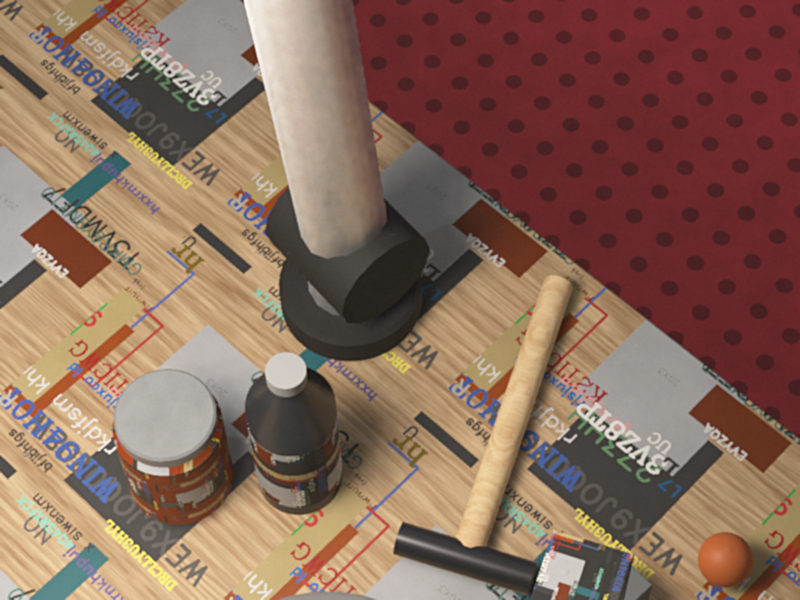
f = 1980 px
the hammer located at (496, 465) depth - 1.58 meters
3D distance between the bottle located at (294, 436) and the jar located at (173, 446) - 0.09 meters
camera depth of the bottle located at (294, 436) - 1.47 meters
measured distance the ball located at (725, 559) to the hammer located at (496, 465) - 0.19 meters
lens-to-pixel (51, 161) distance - 1.76 meters
